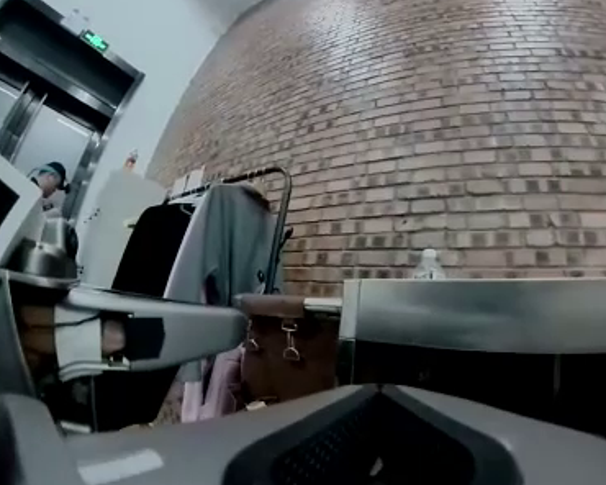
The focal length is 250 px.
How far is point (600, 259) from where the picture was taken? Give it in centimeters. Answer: about 36.2 centimeters
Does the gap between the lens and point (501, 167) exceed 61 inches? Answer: no
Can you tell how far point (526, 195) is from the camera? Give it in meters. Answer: about 0.546 meters
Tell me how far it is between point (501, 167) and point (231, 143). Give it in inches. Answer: about 60.8 inches
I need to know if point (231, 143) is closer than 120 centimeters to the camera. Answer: no
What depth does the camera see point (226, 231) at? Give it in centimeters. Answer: about 73.7 centimeters
